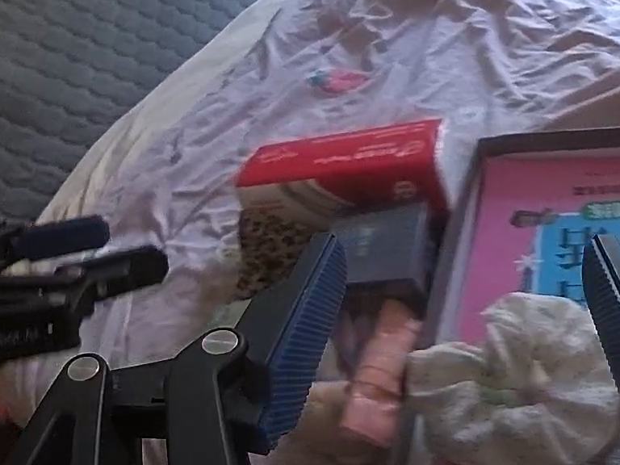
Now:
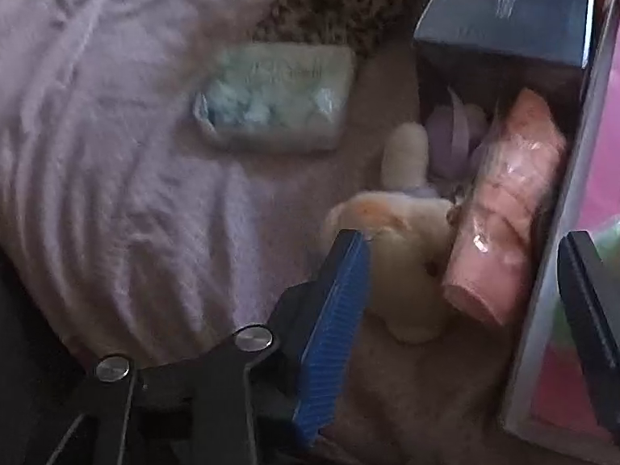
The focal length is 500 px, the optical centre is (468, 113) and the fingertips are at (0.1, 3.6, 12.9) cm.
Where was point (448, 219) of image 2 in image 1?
[344, 392]
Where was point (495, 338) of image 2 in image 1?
[387, 455]
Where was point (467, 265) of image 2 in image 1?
[353, 416]
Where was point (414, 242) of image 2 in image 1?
[328, 408]
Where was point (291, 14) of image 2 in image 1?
[253, 275]
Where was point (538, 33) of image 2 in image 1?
[387, 260]
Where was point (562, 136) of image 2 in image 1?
[417, 322]
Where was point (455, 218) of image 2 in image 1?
[347, 390]
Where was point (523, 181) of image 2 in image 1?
[385, 359]
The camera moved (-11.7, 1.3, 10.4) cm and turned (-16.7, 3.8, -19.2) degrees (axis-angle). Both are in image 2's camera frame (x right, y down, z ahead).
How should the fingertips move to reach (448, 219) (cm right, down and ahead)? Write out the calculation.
In image 1: (344, 392)
Lens distortion: too large to triangulate
Depth by eye ~ 17.1 cm
Right of the camera = (x - centre x) * depth / focal length = (448 - 468) * 17.1 / 500 = -0.7 cm
Down from the camera = (y - centre y) * depth / focal length = (219 - 113) * 17.1 / 500 = 3.6 cm
From the fingertips = (right, down, depth) - fingertips = (-0.7, 3.6, 17.1) - (0.1, 3.6, 12.9) = (-0.8, 0.0, 4.2) cm
Between the fingers? no
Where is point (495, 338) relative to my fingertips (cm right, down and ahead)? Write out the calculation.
In image 1: (387, 455)
Lens distortion: too large to triangulate
Depth by eye ~ 17.0 cm
Right of the camera ~ 1.0 cm
Down from the camera ~ 8.2 cm
From the fingertips = (right, down, depth) - fingertips = (1.0, 8.2, 17.0) - (0.1, 3.6, 12.9) = (0.9, 4.6, 4.1) cm
Between the fingers? no
